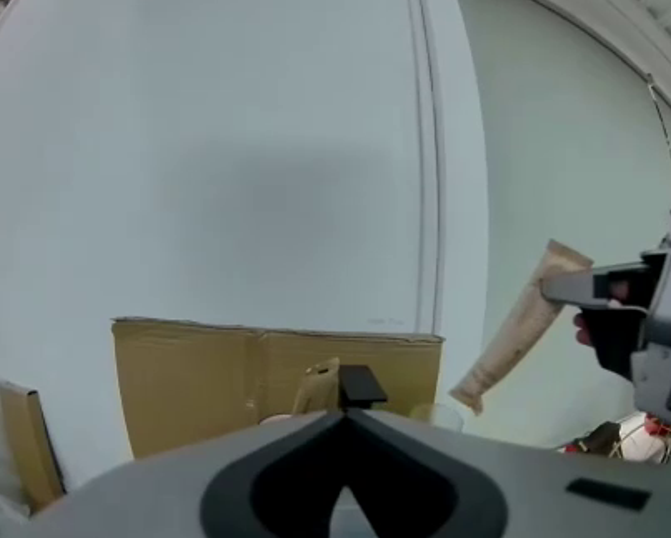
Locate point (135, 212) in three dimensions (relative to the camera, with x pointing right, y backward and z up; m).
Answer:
(-0.394, -0.421, 0.119)

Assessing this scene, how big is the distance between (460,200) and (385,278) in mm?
200

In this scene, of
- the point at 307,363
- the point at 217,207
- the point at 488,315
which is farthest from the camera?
the point at 488,315

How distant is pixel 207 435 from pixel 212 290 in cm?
26.9

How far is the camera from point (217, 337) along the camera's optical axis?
0.40m

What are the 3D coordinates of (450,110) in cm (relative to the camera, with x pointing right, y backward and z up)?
(22.4, -43.3, 31.9)

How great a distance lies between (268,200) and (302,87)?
0.807 ft

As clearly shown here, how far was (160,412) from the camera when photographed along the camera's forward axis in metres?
0.38

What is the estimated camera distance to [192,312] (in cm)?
42.2

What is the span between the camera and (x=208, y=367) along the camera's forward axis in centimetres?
39.1

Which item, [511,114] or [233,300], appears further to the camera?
[511,114]

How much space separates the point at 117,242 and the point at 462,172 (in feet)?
2.25

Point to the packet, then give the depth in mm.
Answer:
(523, 330), 218 mm

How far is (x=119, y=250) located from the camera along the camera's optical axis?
417 mm

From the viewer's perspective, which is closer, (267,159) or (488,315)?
(267,159)

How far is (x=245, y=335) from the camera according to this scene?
1.310ft

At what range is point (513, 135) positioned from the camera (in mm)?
630

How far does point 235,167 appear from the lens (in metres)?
0.43
